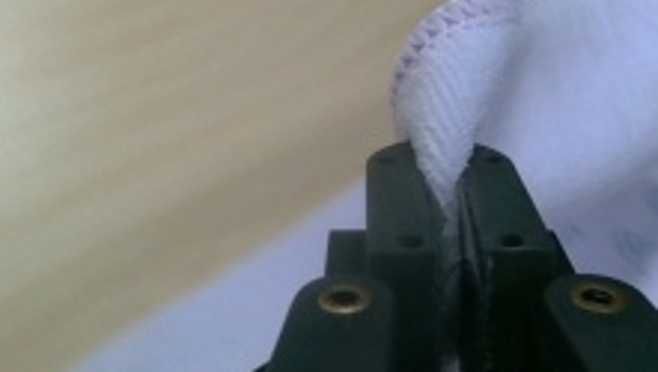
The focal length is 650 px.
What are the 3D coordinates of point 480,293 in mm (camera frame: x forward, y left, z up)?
(78, -19, -13)

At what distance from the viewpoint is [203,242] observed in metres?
0.290

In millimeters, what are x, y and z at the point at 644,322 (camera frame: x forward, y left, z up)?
(64, -32, -14)

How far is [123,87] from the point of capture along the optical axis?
351 mm

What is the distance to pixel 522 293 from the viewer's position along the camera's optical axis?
76 mm

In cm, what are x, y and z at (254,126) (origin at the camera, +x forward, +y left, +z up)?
(35.1, 3.9, 3.2)

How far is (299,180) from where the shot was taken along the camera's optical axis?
0.330 metres

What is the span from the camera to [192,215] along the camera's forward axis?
0.982 feet

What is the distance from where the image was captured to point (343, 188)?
1.090 feet

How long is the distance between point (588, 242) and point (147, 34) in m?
0.278

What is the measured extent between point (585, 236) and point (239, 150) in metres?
0.186

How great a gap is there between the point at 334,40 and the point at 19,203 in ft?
0.740

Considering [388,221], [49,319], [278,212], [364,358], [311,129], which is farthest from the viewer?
[311,129]

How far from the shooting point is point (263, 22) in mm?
427

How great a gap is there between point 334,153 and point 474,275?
27.0 centimetres

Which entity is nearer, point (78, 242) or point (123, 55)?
point (78, 242)

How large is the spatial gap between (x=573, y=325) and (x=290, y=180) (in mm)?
269

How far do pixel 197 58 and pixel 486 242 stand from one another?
13.07 inches

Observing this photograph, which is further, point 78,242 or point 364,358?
point 78,242

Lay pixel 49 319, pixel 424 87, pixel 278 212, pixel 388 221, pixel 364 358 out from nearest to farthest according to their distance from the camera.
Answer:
pixel 364 358 < pixel 388 221 < pixel 424 87 < pixel 49 319 < pixel 278 212

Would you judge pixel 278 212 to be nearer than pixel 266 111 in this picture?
Yes

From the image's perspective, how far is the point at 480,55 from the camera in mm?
116

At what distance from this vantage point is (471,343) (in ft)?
0.274
